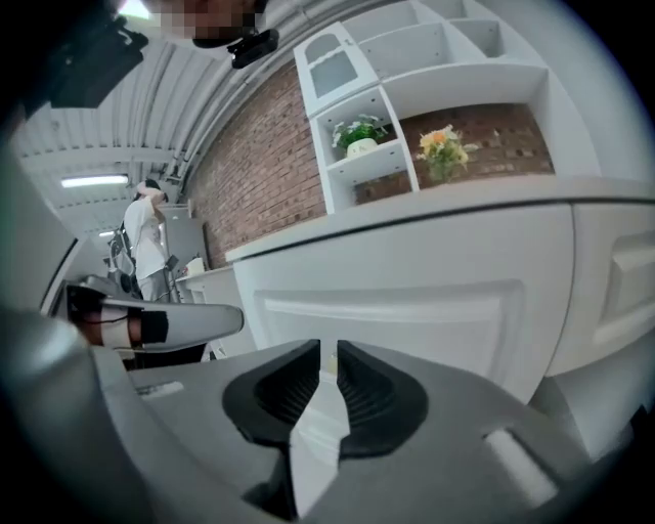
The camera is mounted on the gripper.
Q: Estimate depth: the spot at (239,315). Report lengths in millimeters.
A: About 109 millimeters.
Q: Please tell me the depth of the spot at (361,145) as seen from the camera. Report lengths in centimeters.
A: About 44.9 centimeters.
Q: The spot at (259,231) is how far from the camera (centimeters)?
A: About 119.9 centimeters.
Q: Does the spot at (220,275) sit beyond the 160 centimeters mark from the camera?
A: No.
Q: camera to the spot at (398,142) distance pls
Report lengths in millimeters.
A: About 353 millimeters.
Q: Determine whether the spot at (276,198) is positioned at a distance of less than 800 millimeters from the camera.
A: No.
